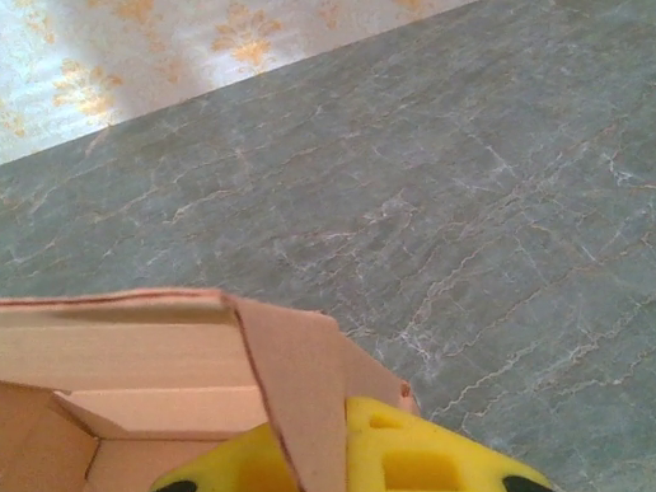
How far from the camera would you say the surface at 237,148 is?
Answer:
Maybe 36.6 centimeters.
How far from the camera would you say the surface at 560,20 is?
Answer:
Maybe 36.6 centimeters.
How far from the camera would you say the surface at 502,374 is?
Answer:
Maybe 20.2 centimeters.
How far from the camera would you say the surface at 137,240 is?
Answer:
Maybe 32.5 centimeters.
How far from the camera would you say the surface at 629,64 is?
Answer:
Maybe 31.1 centimeters.
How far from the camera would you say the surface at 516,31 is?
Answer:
Maybe 37.3 centimeters.
